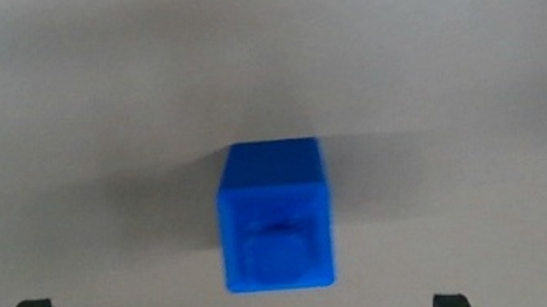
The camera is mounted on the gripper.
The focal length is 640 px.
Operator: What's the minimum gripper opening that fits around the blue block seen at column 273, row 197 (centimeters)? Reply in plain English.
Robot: I'd estimate 4.5 cm.
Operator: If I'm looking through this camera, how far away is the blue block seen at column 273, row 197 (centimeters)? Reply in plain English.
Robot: 25.8 cm from the camera.
